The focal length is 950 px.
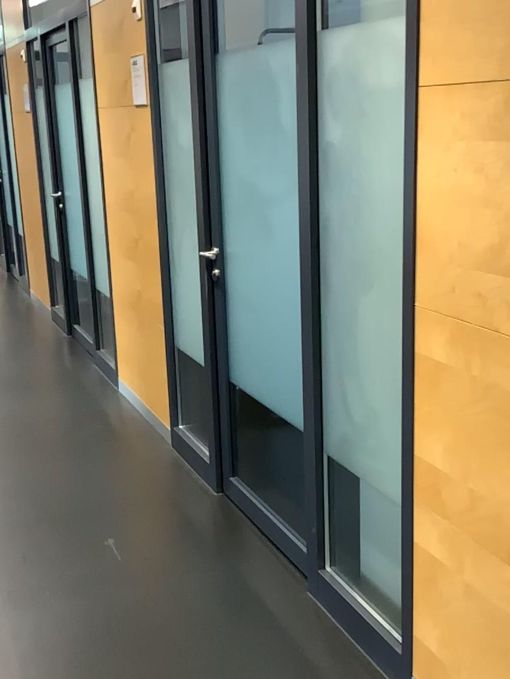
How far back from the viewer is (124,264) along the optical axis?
4750 millimetres

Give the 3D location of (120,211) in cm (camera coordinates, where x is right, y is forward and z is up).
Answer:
(-66, 468, 63)

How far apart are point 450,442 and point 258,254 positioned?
2.35m

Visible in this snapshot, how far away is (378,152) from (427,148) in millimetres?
673

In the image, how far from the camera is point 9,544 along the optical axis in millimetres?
3445

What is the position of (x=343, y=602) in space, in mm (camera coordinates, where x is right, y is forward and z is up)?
(270, 2889, -806)

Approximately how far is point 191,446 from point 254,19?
2085 mm

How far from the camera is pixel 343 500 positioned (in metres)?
2.87

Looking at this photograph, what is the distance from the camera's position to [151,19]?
13.4ft

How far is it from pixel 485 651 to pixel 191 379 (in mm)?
1989

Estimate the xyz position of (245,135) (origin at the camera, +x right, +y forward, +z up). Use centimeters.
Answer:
(-5, 454, 98)

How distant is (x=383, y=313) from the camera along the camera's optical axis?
8.02 ft

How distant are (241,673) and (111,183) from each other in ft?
9.11

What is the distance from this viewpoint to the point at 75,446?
14.5 feet

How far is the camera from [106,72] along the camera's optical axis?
458cm

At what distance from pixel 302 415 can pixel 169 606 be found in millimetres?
742

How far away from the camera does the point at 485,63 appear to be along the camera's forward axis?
1897mm

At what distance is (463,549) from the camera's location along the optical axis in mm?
2195
